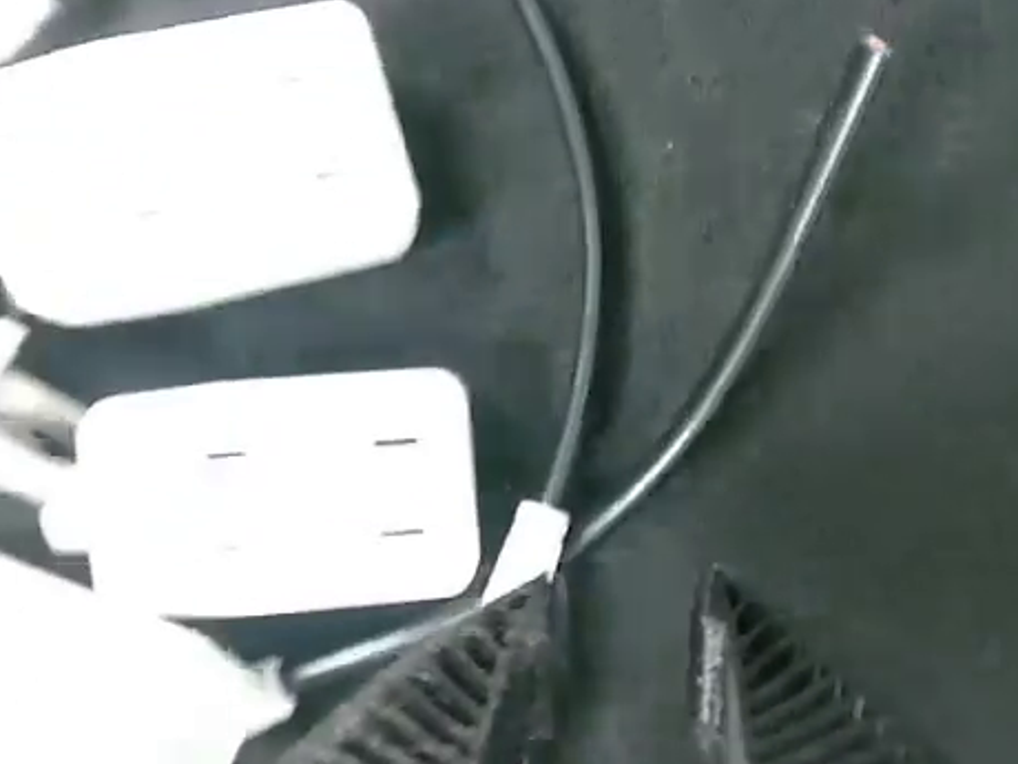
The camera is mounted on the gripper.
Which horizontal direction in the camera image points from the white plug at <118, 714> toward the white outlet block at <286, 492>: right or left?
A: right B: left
A
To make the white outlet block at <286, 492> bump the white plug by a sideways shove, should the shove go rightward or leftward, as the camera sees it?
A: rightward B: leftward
B
